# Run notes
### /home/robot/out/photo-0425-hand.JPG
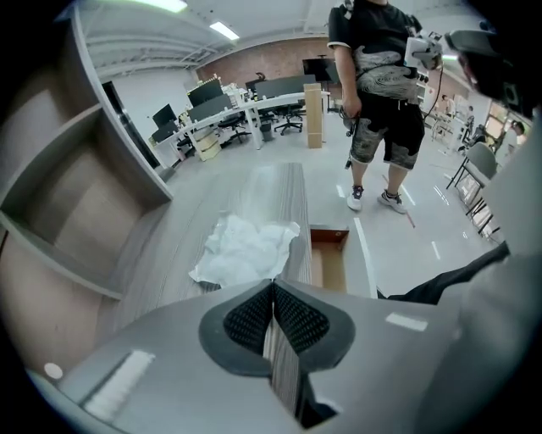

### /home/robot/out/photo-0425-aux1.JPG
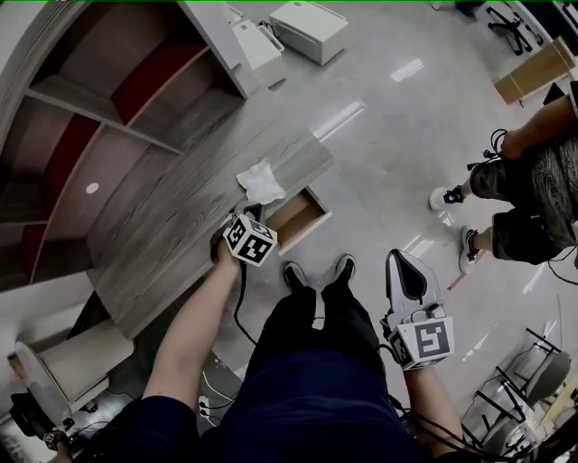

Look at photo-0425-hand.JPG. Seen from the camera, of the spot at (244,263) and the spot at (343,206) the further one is the spot at (343,206).
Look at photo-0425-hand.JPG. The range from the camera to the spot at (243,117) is 2302 mm.
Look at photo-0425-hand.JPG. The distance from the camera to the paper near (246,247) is 144 mm.
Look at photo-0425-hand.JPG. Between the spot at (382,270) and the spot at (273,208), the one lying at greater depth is the spot at (382,270).
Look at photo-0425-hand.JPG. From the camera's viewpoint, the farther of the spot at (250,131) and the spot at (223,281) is the spot at (250,131).
